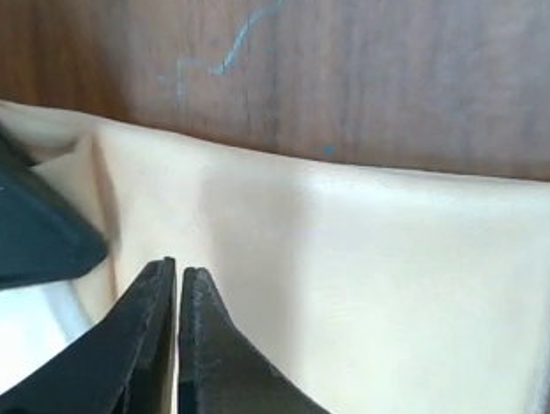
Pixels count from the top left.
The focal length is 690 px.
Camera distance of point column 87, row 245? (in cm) Maybe 17.4 centimetres.
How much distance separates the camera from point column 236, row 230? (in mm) Estimated at 189 millimetres.
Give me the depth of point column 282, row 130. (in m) Around 0.184 metres.
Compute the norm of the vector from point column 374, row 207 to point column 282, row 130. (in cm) The distance is about 3.2 centimetres.
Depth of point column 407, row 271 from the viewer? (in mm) 187 millimetres, roughly.
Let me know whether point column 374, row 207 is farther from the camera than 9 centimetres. yep
